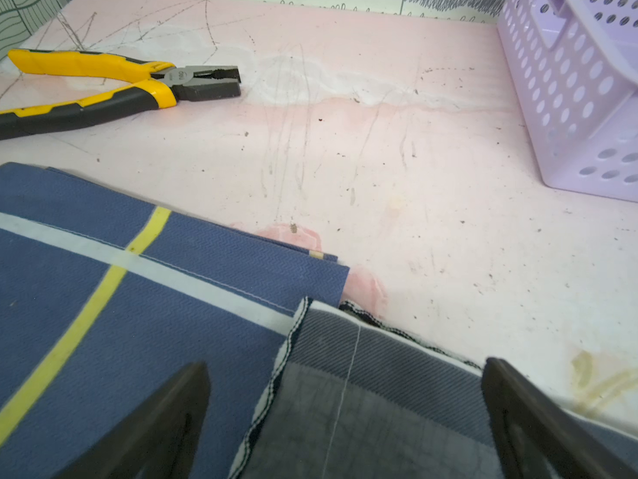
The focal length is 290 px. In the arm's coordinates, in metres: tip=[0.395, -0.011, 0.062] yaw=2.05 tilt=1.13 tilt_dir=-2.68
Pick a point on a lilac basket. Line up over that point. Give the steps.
Lilac basket: at (634, 43)
Going straight down, the gripper lands at: (343, 389)
Error right in the image ≈ 0.313 m
Error up in the image ≈ 0.310 m
Image right, in the arm's axes = (cos(yaw), sin(yaw)) = (cos(2.05), sin(2.05)) = (-0.461, 0.887)
Image up, in the arm's axes = (-sin(yaw), cos(yaw)) = (-0.887, -0.461)
Move = error right × image right + error up × image up = 0.313 × (-0.461, 0.887) + 0.310 × (-0.887, -0.461) = (-0.419, 0.135) m
New position = tip + move = (0.395, -0.011) + (-0.419, 0.135) = (-0.024, 0.124) m
Distance to move = √((-0.419)² + 0.135²) = 0.440 m
Lined up already (within 0.02 m)? 0.440 ≥ 0.02, so no
